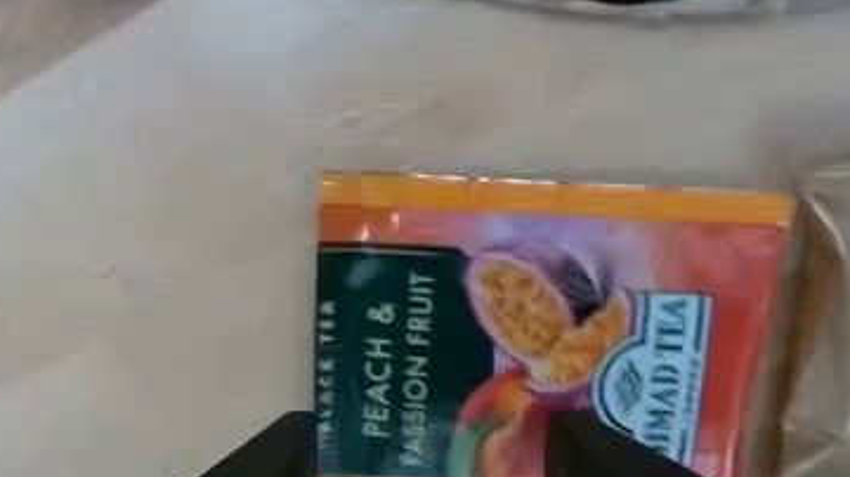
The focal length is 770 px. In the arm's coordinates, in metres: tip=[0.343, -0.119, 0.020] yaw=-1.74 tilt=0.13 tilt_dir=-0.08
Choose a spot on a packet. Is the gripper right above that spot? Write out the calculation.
Packet: pixel (532, 296)
Where the gripper would land: (426, 392)
Gap right in the picture ≈ 0.017 m
Gap up in the picture ≈ 0.017 m
Picture right, in the arm's axes = (cos(yaw), sin(yaw)) = (cos(-1.74), sin(-1.74)) = (-0.168, -0.986)
Picture up, in the arm's axes = (-sin(yaw), cos(yaw)) = (0.986, -0.168)
Move = gap right × picture right + gap up × picture up = 0.017 × (-0.168, -0.986) + 0.017 × (0.986, -0.168) = (0.014, -0.020) m
New position = tip + move = (0.343, -0.119) + (0.014, -0.020) = (0.357, -0.139) m
Distance to move = √(0.014² + (-0.020)²) = 0.024 m
Lined up (within 0.02 m)? 0.024 ≥ 0.02, so no
